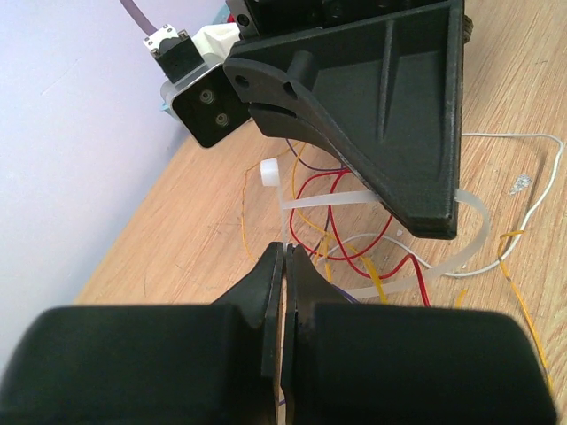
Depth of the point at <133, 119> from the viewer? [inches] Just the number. 23.9
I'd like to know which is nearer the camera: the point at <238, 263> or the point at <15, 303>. point at <238, 263>
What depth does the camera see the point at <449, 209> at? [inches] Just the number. 3.8
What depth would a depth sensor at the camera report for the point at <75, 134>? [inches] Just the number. 21.5
